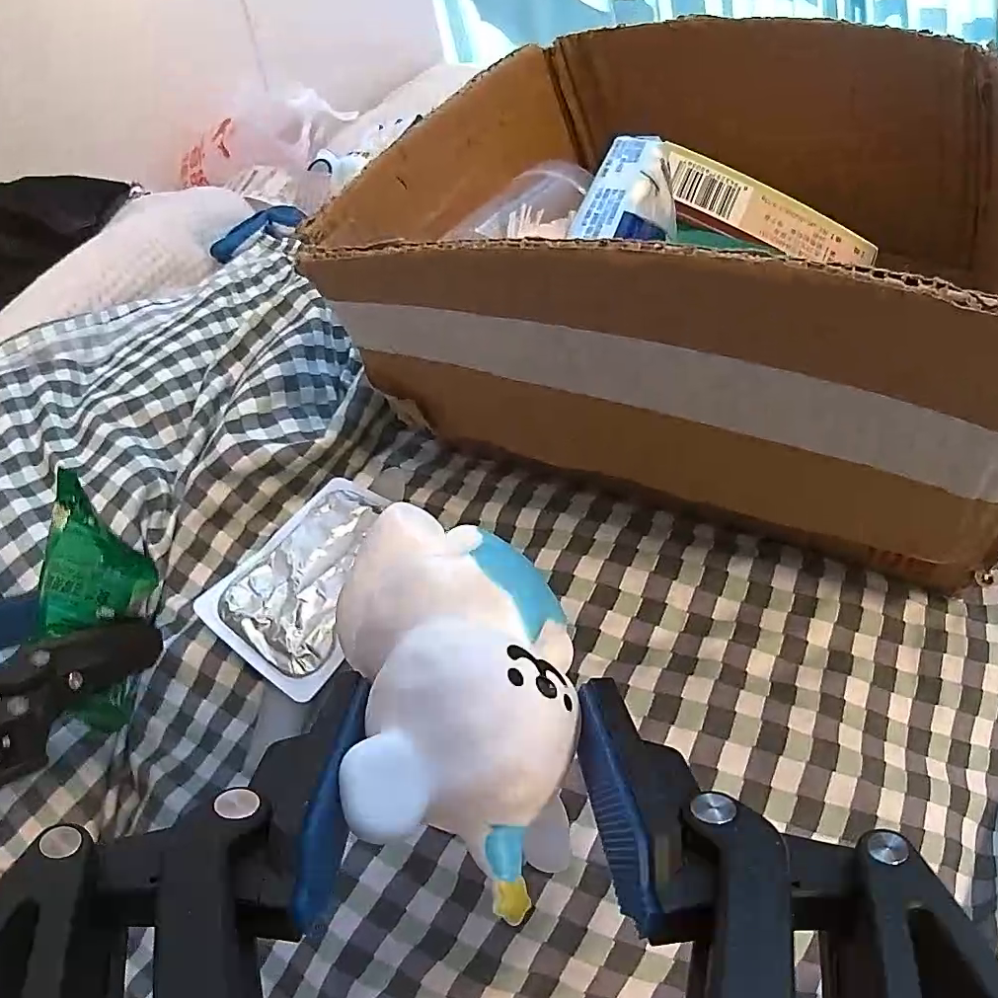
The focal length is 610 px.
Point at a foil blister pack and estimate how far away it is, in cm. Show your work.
Pixel: (287, 593)
Edges: (243, 660), (389, 501)
Span in the image = √((389 - 243)² + (660 - 501)²) = 216 px
Real span ≈ 8.6 cm
Depth = focal length × real span / span in the image = 610 × 8.6 / 216 = 24.3 cm
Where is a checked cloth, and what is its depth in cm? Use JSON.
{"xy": [870, 710], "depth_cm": 17.0}
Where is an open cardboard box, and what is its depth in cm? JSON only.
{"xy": [723, 402], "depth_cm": 16.5}
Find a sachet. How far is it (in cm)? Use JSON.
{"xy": [85, 578], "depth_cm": 16.8}
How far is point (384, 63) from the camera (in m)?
0.761
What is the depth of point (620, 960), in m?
0.141
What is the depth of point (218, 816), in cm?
7.0
